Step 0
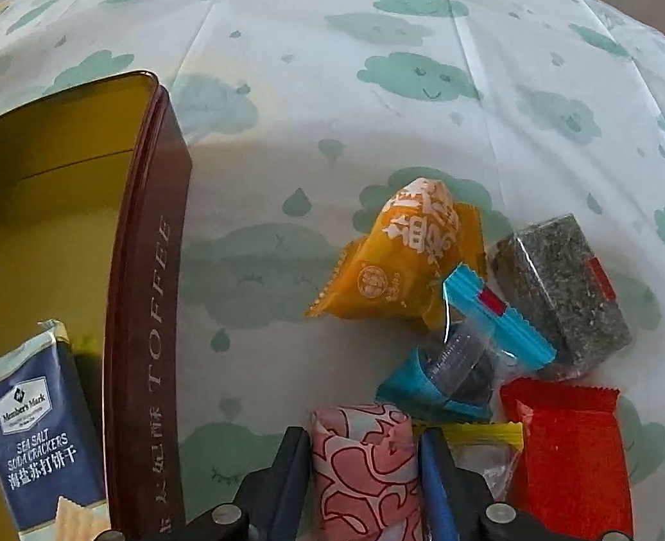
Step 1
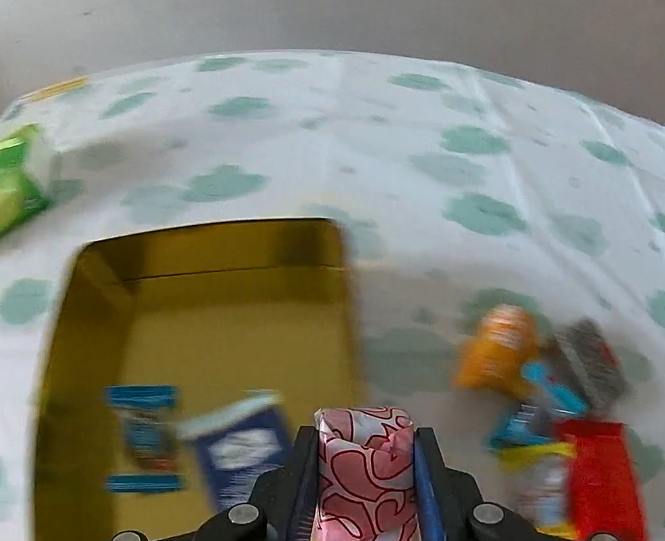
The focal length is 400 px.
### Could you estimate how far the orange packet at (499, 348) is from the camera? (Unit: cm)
Depth: 19.7 centimetres.

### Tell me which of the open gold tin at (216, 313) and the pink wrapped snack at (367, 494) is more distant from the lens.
The open gold tin sits farther back.

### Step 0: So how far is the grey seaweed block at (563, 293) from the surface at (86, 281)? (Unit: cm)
I get 18.9 centimetres.

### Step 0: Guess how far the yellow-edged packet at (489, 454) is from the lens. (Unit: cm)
Its depth is about 11.0 centimetres.

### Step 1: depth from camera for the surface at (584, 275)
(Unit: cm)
Estimated at 26.8 centimetres.

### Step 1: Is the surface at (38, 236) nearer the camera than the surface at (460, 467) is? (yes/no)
no

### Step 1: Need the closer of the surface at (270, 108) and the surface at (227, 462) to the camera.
The surface at (227, 462) sits closer.

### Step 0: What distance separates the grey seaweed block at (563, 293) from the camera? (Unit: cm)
12.5 centimetres, roughly.

